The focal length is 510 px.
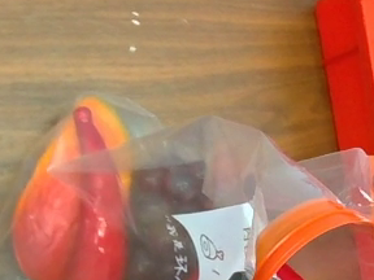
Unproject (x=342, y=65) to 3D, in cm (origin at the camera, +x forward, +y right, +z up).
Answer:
(41.7, 12.9, 6.3)

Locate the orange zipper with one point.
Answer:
(314, 229)

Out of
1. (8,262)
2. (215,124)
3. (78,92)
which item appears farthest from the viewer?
(215,124)

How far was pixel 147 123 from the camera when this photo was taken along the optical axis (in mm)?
373

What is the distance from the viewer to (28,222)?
0.324m

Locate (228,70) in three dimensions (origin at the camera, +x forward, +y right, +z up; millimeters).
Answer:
(408, 33, 54)

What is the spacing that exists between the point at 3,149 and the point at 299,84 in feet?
0.771

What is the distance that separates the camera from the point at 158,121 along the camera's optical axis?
37.8cm

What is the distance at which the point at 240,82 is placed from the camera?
41.1 centimetres

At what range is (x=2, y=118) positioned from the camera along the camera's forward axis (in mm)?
339

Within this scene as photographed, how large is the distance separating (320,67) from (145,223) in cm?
21.1

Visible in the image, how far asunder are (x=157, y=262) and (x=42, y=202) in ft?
0.265

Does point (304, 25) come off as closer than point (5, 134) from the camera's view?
No

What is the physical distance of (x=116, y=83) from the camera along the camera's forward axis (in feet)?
1.219

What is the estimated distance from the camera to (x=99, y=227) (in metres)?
0.341

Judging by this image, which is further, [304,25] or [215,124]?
[304,25]

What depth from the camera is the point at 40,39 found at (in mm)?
358

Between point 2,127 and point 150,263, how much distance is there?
12.4cm
